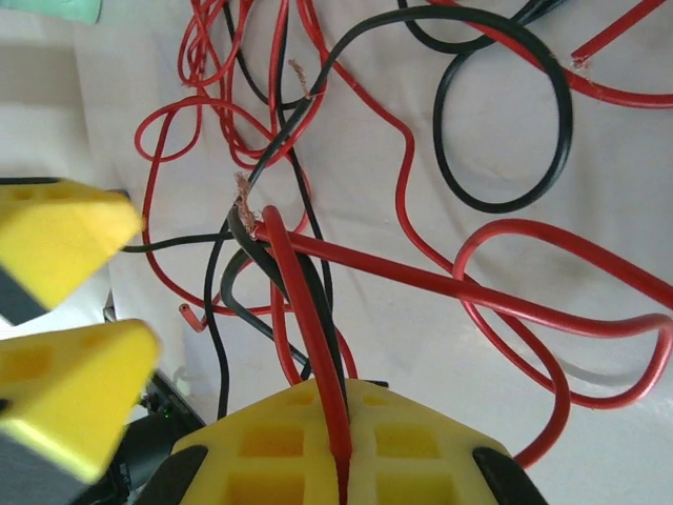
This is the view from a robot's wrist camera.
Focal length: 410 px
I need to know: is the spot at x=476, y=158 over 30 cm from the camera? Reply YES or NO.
NO

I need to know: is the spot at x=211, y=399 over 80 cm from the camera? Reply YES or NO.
NO

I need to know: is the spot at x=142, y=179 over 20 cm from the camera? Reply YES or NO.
YES

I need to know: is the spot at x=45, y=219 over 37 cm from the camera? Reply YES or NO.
NO

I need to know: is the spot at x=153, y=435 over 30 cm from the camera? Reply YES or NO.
YES

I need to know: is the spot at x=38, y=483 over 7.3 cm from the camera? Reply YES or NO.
YES

